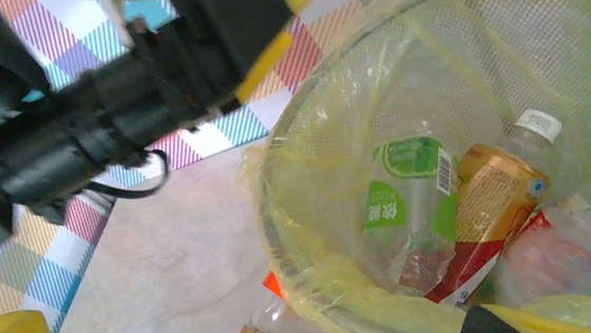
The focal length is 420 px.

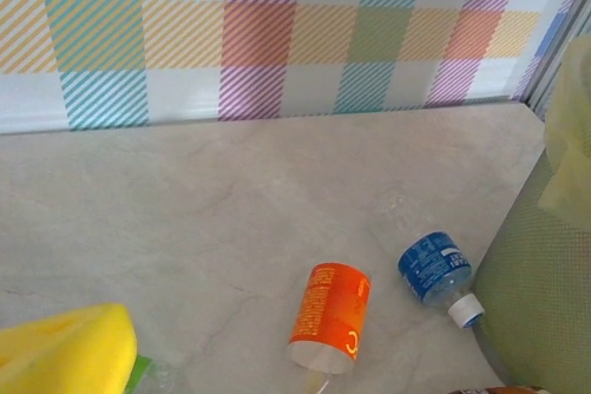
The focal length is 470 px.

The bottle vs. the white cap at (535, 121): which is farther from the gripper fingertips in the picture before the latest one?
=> white cap
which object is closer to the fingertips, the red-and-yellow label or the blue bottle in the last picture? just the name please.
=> red-and-yellow label
